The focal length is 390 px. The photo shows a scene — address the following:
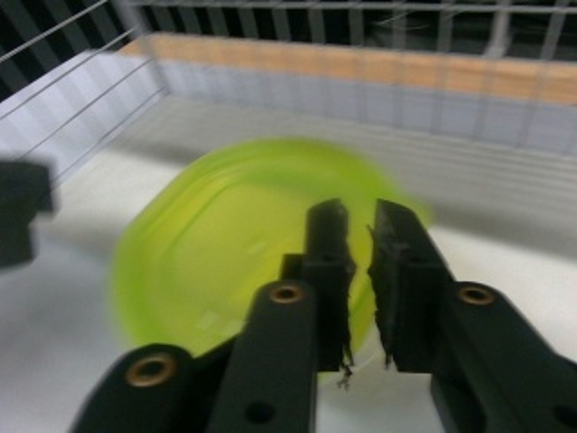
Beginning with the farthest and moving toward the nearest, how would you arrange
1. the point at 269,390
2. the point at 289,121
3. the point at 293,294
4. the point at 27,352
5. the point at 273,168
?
the point at 289,121 → the point at 27,352 → the point at 273,168 → the point at 293,294 → the point at 269,390

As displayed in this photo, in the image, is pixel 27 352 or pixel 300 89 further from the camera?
pixel 300 89

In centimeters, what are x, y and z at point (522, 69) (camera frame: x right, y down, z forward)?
(20.9, -13.2, 33.3)

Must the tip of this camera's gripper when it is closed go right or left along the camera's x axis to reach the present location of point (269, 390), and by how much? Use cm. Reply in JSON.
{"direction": "left", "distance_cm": 2.0}

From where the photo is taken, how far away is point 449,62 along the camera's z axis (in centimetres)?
36.3

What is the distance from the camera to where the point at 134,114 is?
344 millimetres

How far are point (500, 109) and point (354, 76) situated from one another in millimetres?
160

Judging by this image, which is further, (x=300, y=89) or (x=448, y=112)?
(x=300, y=89)

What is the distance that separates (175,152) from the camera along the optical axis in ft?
0.967

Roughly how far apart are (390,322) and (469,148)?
193 millimetres

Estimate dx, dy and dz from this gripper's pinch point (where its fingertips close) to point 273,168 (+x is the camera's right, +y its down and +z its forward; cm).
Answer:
(-2.4, -2.7, 6.3)

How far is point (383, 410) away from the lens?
0.163 m

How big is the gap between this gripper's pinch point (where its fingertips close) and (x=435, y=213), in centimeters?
11.6

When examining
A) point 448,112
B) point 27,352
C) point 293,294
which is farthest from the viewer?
point 448,112

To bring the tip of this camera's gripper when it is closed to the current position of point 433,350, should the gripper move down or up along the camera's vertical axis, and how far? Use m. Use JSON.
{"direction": "down", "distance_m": 0.020}

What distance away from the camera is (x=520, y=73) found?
0.330 m

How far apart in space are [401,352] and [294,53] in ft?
1.288

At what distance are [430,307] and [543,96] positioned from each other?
1.042 ft

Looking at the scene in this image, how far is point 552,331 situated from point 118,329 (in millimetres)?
212

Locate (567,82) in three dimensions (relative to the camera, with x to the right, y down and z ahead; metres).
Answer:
(0.235, -0.114, 0.311)

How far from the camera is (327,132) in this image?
0.903ft

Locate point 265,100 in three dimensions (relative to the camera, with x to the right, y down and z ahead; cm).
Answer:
(-1.8, -9.6, 32.4)

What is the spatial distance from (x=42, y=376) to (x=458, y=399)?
218 mm

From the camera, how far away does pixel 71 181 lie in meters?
0.296

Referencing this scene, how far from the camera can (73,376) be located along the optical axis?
0.206 m

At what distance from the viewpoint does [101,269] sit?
0.820 feet
